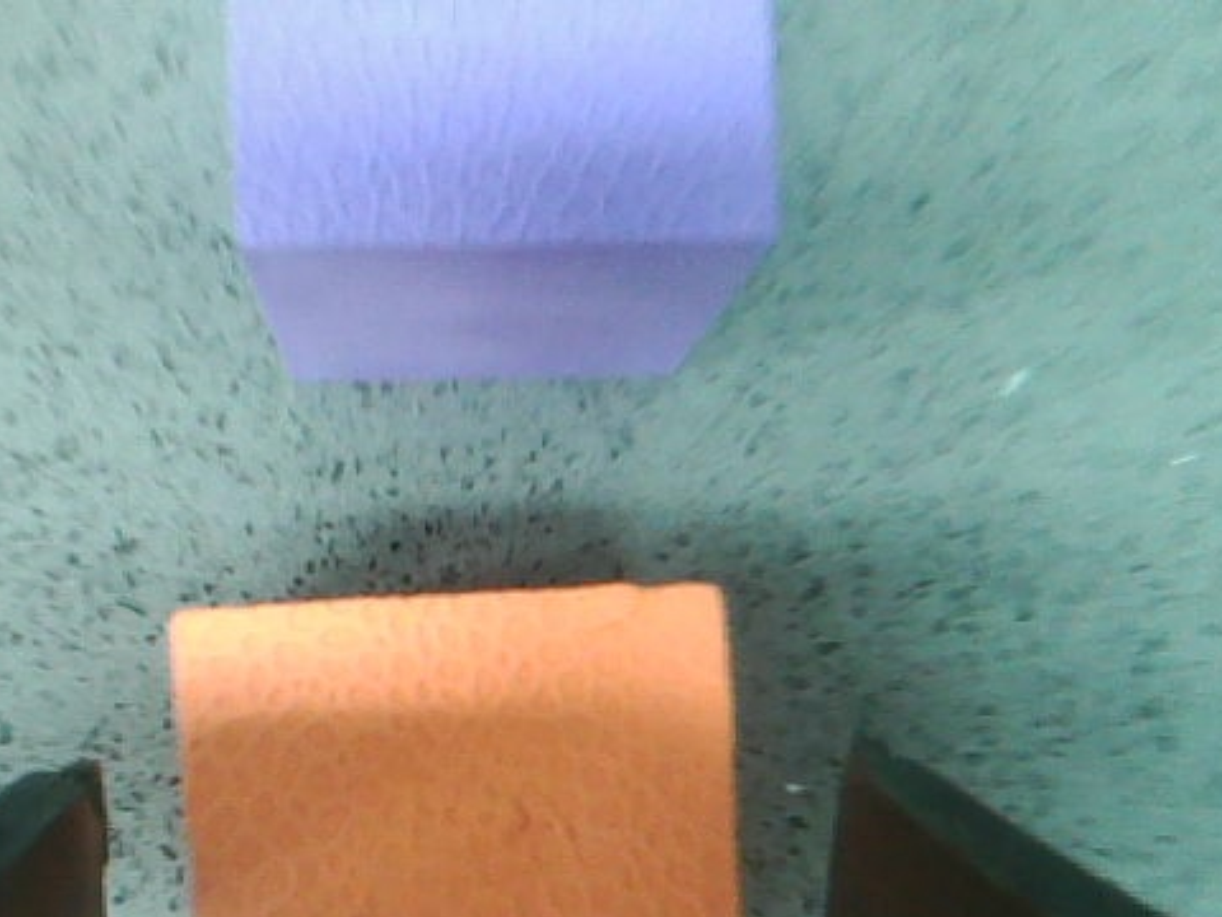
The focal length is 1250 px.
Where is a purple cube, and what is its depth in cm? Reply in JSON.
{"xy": [492, 189], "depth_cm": 13.9}
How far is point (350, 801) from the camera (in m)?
0.134
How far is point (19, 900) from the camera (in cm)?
9.2
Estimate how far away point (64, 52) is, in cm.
20.2
